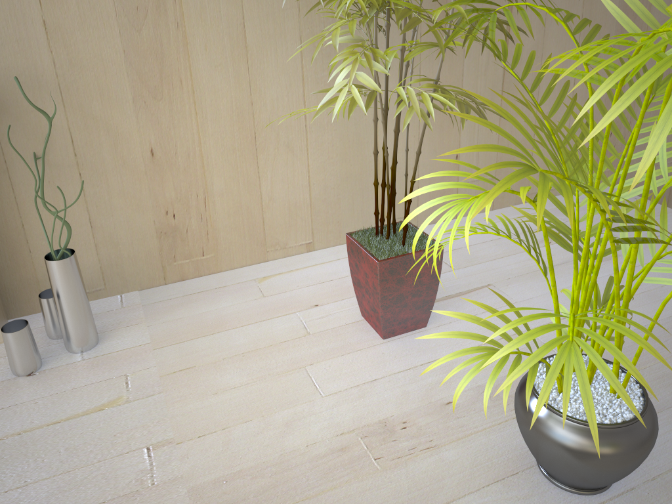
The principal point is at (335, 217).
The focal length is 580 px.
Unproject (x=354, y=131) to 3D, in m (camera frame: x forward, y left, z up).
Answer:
(2.05, -0.06, 0.30)

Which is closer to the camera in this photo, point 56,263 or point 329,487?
point 329,487

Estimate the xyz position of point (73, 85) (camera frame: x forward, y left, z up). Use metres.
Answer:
(1.64, 0.74, 0.37)

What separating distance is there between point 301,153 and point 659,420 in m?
1.29

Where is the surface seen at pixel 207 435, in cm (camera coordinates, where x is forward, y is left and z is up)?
(132, 29, -49)

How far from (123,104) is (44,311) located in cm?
64

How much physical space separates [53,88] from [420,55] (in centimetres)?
119

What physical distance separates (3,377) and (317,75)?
4.17 feet

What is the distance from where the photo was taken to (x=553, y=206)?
245cm

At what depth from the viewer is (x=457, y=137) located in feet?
7.35

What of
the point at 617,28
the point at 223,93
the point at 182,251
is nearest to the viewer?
the point at 223,93

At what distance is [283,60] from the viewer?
1862 mm

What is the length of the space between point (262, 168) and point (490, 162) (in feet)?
3.14

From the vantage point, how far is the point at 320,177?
2062 mm

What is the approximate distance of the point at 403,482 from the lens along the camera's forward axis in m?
1.18

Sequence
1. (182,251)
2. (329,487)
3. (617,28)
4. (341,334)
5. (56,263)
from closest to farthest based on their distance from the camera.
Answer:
(329,487), (56,263), (341,334), (182,251), (617,28)

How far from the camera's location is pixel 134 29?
1.66 metres

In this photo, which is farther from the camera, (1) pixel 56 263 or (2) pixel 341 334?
(2) pixel 341 334

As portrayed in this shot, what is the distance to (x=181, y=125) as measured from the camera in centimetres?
180

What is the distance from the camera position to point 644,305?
1.73m

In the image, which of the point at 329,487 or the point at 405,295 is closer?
the point at 329,487

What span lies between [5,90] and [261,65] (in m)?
0.72

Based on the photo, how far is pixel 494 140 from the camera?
7.61 feet
